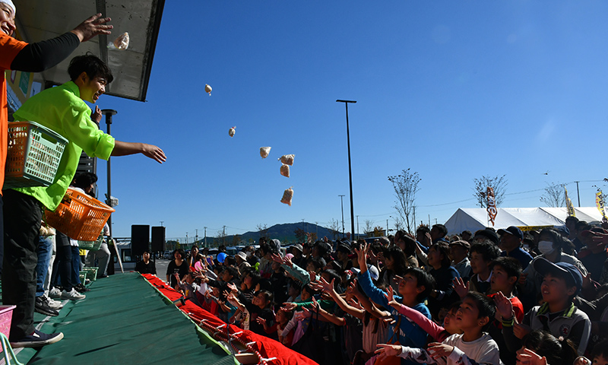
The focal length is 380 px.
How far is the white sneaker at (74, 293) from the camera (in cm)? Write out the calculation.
Edges: (61, 293), (85, 295)
Physical span parallel to the image plane ≈ 31.1 cm
Span in pixels = √((85 − 61)² + (295 − 293)²) = 24 px
Distance = focal length × physical span ÷ span in pixels = 380 × 31.1 ÷ 24 = 492.4 cm
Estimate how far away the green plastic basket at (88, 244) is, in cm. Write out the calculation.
Edges: (78, 246), (103, 238)
Physical span parallel to the image plane ≈ 32.1 cm
Span in pixels = √((103 − 78)² + (246 − 238)²) = 26 px
Distance = focal length × physical span ÷ span in pixels = 380 × 32.1 ÷ 26 = 469.2 cm
